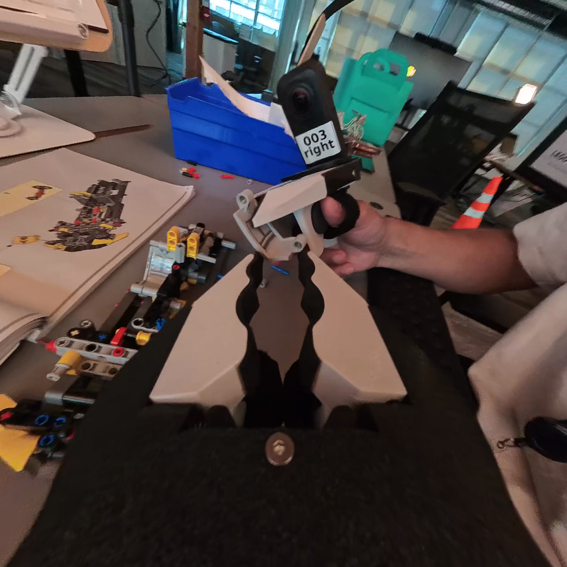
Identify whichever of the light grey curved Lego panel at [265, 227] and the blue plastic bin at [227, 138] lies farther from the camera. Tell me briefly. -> The blue plastic bin, I'd say.
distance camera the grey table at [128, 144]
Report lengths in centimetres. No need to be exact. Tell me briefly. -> Its depth is about 42 cm.
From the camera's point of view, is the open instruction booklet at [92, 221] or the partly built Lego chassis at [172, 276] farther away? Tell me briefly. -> I'd go with the open instruction booklet.
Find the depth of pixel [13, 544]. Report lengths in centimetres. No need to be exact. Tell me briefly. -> The camera is 11 cm from pixel [13, 544].
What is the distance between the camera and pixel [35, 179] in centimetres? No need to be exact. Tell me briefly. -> I'd estimate 28 cm.
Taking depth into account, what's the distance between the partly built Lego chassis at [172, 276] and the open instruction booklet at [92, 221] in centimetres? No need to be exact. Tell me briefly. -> About 15 cm, straight-line.
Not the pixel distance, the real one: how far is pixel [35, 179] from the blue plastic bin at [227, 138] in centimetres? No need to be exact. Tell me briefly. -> Best guess: 27 cm.
